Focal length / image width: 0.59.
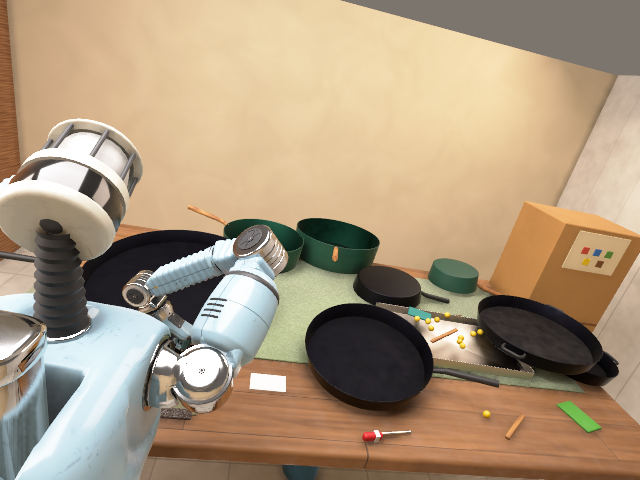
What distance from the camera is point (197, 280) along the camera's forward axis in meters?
0.864

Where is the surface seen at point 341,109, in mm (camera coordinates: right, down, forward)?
(148, -896, 2639)

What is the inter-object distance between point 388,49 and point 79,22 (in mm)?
1899

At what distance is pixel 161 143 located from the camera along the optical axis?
2.620 m

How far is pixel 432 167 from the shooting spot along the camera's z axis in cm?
286.7

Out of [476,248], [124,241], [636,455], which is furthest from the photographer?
[476,248]

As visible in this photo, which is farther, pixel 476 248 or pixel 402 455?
pixel 476 248

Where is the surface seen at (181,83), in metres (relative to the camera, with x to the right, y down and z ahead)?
(-0.894, -1.011, 2.482)

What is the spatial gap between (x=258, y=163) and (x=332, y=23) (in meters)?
1.019

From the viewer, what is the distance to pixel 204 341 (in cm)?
64.6

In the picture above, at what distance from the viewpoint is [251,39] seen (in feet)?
7.933

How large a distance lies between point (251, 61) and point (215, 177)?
0.813 m

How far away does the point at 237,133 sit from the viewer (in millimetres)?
2640

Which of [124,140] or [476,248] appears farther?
[476,248]

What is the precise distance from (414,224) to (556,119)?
1.260 metres

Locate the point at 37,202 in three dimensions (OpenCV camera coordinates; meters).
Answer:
(-0.350, -0.046, 0.476)

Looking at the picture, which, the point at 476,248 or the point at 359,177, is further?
the point at 476,248

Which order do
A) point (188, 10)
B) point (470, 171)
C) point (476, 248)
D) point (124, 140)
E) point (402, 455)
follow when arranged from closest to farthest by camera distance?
point (124, 140) → point (402, 455) → point (188, 10) → point (470, 171) → point (476, 248)

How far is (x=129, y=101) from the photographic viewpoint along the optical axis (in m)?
2.497

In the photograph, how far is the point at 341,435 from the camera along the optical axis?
967mm

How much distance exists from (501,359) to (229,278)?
114.3cm

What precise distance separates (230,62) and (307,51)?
49.9 centimetres

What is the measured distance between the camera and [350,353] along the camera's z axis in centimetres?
122.2
